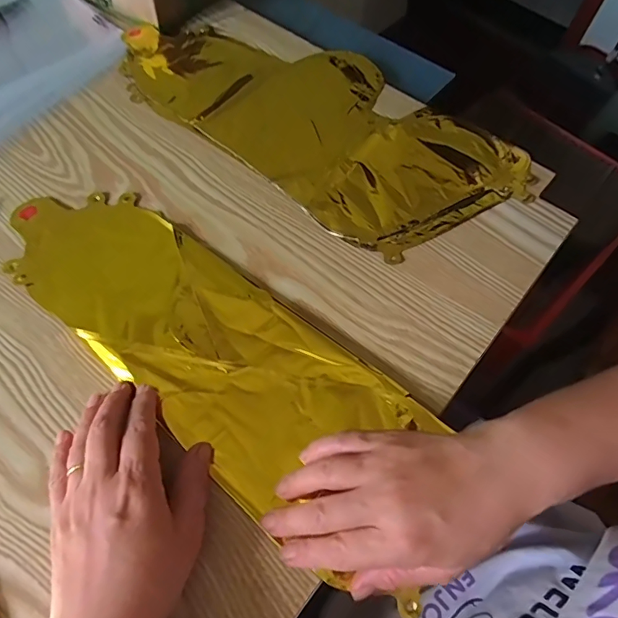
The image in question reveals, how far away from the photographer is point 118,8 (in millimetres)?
558

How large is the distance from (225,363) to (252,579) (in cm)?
14.4

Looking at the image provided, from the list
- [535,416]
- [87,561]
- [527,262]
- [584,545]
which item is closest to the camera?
[87,561]

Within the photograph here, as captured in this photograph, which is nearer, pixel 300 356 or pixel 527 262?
pixel 300 356

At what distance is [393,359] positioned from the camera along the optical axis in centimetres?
35.8

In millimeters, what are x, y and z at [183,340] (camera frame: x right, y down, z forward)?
(-96, 24, 351)

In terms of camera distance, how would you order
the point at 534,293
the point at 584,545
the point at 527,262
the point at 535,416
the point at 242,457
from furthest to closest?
the point at 534,293 → the point at 527,262 → the point at 584,545 → the point at 242,457 → the point at 535,416

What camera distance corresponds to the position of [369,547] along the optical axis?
0.25 m

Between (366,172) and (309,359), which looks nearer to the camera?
(309,359)

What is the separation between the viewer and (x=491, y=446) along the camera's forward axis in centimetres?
26.5

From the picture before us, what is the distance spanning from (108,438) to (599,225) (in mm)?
1005

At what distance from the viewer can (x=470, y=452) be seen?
0.870 feet

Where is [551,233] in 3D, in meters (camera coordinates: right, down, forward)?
(0.227, -0.071, 0.432)

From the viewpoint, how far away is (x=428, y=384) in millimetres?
349

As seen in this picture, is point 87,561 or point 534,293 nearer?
point 87,561

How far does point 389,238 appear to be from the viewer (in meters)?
0.42

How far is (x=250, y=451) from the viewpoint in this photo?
322mm

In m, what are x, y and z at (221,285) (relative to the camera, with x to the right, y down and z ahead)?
(-0.071, -0.019, 0.376)

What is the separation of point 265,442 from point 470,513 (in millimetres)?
142

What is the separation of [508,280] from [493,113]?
0.68 m

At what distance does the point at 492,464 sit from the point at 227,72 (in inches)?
19.13

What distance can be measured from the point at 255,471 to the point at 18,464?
0.524ft

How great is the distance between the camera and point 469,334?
0.37 m
